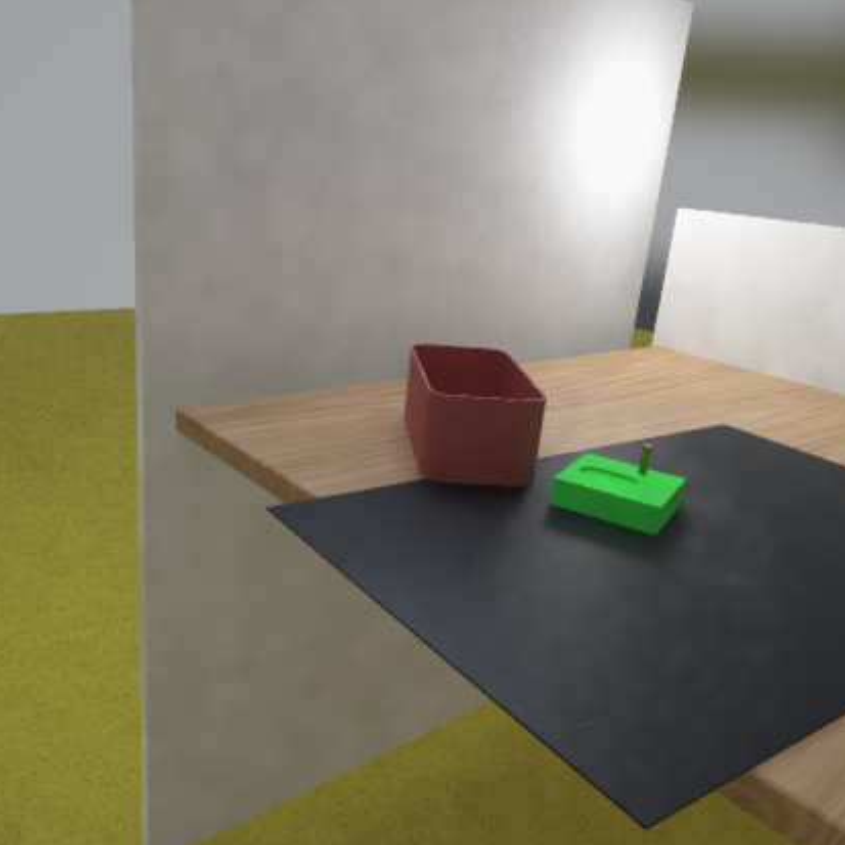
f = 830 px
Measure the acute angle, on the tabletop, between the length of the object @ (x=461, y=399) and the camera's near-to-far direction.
8 degrees
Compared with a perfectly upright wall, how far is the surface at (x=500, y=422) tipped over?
0 degrees
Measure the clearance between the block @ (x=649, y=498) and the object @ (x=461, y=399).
3.3 centimeters
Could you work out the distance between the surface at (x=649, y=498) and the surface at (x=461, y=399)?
19.3 centimeters
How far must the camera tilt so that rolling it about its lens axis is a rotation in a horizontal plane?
72 degrees
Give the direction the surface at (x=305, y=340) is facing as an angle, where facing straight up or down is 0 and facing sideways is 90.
90 degrees
